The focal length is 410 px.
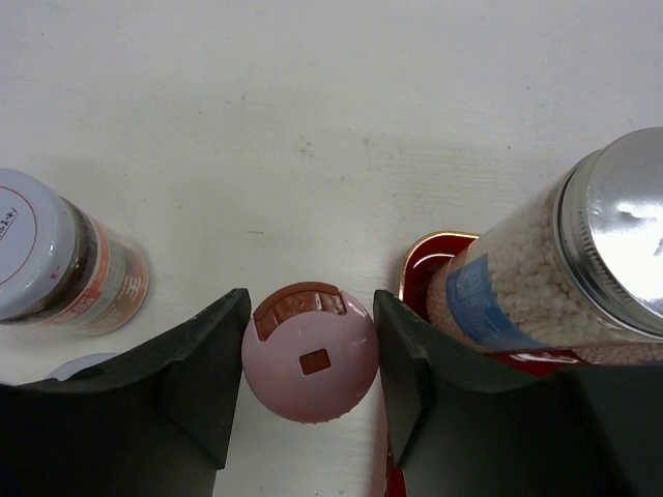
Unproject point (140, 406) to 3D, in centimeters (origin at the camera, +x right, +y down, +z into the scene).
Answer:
(-3.2, 2.6, 6.9)

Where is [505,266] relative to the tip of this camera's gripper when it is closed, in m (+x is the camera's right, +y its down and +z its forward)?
(0.070, -0.012, -0.005)

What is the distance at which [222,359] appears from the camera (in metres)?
0.119

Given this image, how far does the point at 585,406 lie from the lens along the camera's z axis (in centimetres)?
3.4

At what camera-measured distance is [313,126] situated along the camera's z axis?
0.279 metres

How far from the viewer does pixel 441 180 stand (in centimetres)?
27.1

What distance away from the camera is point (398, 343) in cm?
10.5

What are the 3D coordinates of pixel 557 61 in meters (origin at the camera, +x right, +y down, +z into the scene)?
(0.176, -0.145, 0.300)

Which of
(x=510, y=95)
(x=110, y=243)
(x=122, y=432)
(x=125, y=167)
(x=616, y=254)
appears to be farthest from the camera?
(x=510, y=95)

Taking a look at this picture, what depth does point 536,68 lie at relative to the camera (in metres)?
0.298

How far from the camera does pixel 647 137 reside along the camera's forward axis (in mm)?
108

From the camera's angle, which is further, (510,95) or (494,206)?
(510,95)

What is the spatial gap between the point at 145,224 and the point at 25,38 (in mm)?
176

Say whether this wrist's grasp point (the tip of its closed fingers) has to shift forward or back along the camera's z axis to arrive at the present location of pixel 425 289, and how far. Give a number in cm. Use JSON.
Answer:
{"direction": "forward", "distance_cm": 9.2}

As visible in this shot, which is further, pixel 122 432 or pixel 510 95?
pixel 510 95

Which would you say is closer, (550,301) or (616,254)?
(616,254)

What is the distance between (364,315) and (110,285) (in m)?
0.136

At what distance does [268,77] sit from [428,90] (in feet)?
0.378

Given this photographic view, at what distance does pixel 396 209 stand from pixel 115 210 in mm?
181

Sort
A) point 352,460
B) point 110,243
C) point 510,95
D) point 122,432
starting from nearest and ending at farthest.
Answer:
point 122,432, point 110,243, point 352,460, point 510,95

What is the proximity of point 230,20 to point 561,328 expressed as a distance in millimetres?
302

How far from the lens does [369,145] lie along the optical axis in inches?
10.88

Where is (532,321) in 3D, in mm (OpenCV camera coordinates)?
(73, 24, 141)

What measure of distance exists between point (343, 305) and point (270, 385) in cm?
3.3

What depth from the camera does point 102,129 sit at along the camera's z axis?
27.3 centimetres

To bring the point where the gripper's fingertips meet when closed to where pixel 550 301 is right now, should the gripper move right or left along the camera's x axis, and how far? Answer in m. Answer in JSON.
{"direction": "right", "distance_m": 0.075}

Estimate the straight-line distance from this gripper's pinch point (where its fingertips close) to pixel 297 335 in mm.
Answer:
29
